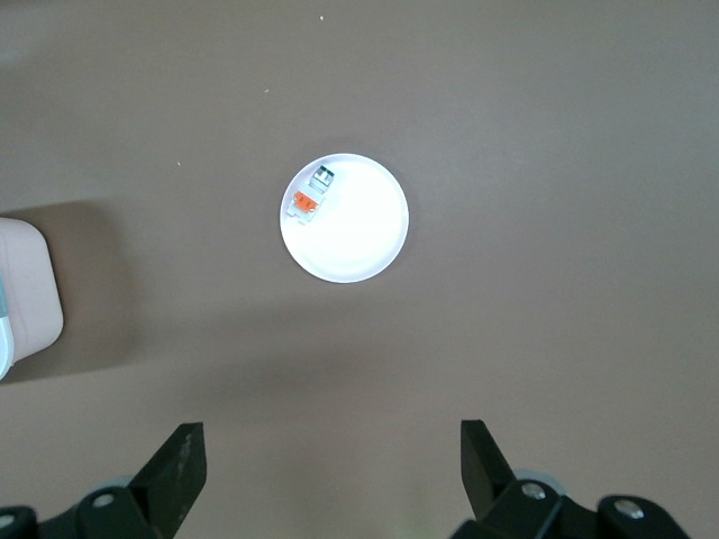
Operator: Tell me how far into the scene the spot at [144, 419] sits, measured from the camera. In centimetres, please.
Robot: 67.6 cm
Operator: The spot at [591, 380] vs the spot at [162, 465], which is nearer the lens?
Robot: the spot at [162, 465]
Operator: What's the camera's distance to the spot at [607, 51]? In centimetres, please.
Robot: 61.2 cm
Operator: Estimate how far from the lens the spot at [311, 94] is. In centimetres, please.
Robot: 62.5 cm
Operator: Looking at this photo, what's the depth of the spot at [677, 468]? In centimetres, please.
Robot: 66.7 cm
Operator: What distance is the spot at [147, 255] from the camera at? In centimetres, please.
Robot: 65.2 cm
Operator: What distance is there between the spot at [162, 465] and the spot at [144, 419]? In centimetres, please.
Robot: 64.9 cm
